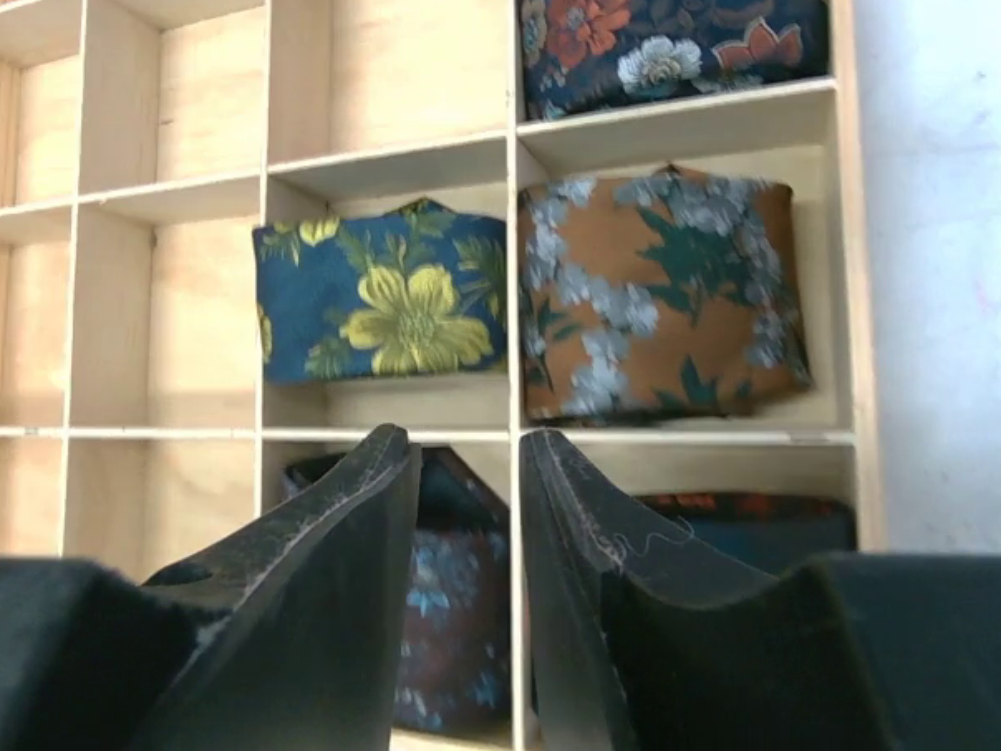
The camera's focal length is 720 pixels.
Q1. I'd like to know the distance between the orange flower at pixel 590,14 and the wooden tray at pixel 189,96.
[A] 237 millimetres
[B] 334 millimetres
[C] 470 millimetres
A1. A

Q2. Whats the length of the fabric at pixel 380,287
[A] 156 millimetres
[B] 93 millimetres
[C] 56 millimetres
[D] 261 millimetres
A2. B

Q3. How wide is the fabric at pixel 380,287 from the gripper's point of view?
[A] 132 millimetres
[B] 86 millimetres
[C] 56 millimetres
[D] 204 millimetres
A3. C

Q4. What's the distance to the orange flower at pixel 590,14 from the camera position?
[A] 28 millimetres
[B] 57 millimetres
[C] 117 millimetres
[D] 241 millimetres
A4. D

